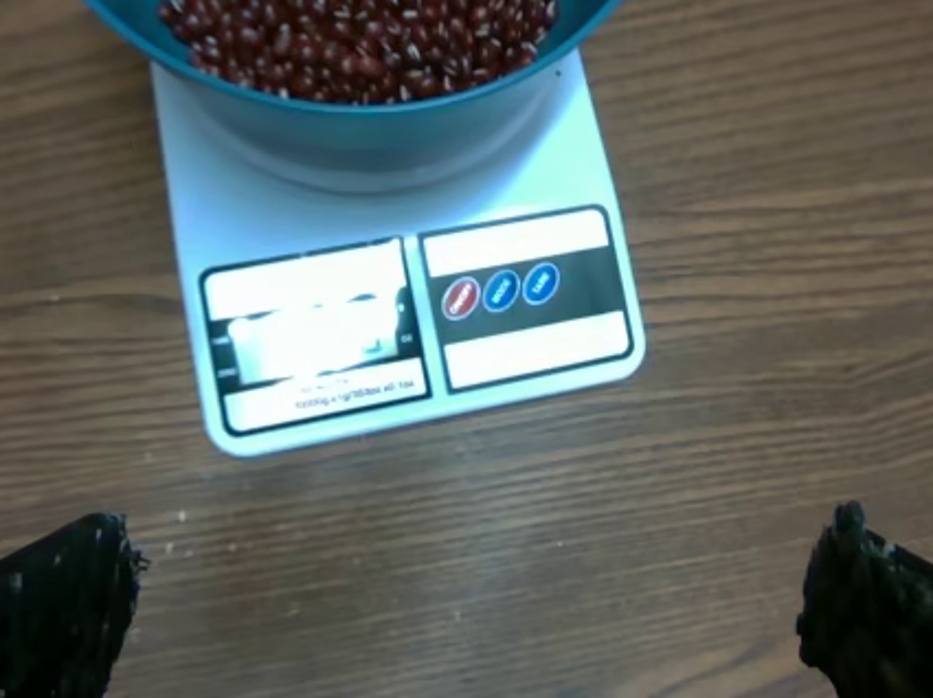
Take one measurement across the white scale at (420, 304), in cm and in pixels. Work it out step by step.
Actual size ≈ 15.2 cm
Edge pixels: (178, 265), (616, 196)
Apparent size = √((616 − 178)² + (265 − 196)²) = 443 px
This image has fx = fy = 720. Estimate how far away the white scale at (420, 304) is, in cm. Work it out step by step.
Distance = focal length × actual size / apparent size = 720 × 15.2 / 443 = 24.7 cm
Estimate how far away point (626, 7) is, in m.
0.302
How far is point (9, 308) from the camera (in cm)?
24.4
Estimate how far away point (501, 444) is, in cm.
25.6
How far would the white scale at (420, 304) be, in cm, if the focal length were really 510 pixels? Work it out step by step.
Distance = focal length × actual size / apparent size = 510 × 15.2 / 443 = 17.5 cm
